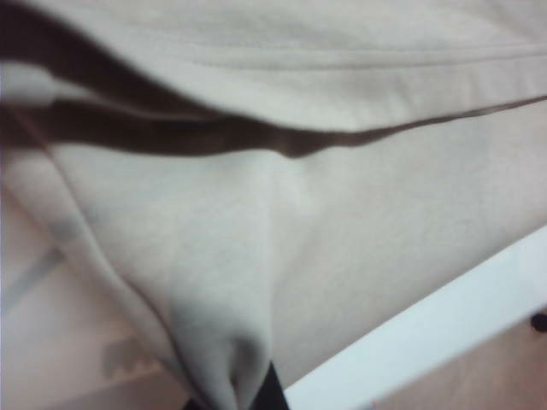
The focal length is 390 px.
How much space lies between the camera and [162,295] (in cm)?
9.0

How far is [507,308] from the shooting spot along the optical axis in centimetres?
17.2

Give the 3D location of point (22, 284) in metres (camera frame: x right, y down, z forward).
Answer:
(-0.060, 0.018, 0.090)

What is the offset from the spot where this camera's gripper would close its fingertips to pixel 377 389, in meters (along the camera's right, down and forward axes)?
(0.043, 0.026, 0.042)

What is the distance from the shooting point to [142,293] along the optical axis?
3.51 inches

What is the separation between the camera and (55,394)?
0.102m

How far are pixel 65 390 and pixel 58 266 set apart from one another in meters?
0.037

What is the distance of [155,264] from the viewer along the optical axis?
9.0cm

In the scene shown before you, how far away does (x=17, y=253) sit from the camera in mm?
90

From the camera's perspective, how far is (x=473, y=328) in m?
0.160

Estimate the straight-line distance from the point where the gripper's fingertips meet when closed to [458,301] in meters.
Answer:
0.100

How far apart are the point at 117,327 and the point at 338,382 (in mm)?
72

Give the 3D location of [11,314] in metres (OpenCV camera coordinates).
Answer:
(-0.066, 0.027, 0.095)

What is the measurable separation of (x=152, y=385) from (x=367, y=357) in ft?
0.231

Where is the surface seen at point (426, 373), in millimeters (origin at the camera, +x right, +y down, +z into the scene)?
(55, 64, 148)

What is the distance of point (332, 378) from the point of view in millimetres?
126

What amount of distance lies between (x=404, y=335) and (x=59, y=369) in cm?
11.1

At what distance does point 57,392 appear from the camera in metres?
0.102

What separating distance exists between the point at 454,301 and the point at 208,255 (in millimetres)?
107
